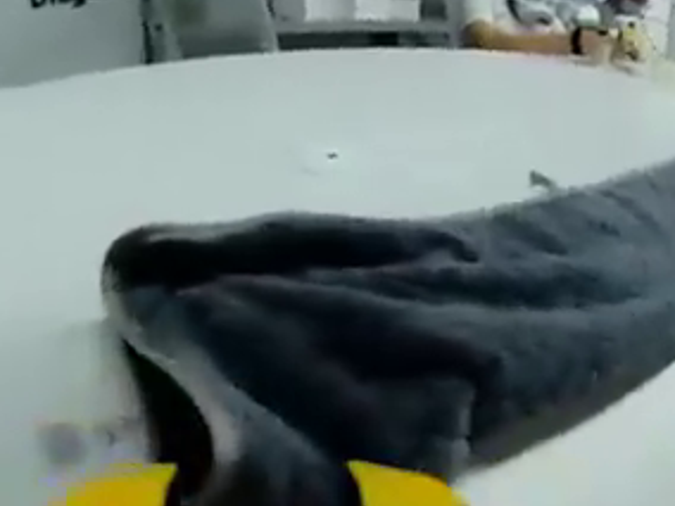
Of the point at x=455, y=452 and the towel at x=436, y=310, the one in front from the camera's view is the point at x=455, y=452.
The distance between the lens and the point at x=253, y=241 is 23.9 cm.
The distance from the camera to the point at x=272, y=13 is 240.0 cm.
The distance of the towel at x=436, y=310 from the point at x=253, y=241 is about 9.4 cm.
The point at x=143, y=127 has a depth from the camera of 50.7 cm.
